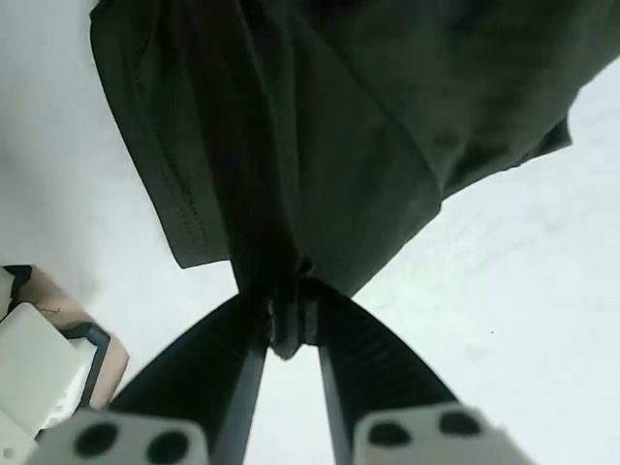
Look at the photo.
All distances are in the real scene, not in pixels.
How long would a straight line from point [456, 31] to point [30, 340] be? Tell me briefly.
Roughly 22.5 centimeters in a straight line.
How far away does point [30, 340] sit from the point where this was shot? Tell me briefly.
Somewhere near 20.0 centimeters.
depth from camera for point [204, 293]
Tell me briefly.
22.2 centimeters, roughly.
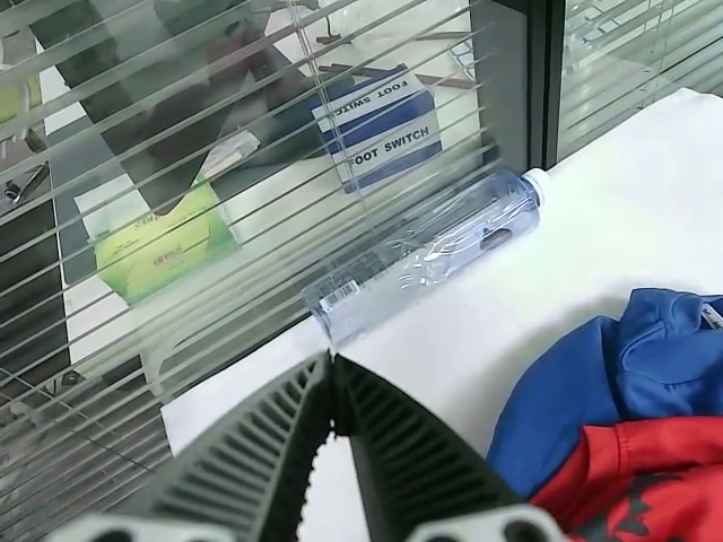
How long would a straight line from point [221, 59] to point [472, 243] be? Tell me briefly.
Roughly 24.3 centimeters in a straight line.
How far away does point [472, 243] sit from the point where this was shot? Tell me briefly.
Somewhere near 43.9 centimeters.
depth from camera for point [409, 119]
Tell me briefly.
46.0 centimeters, roughly.
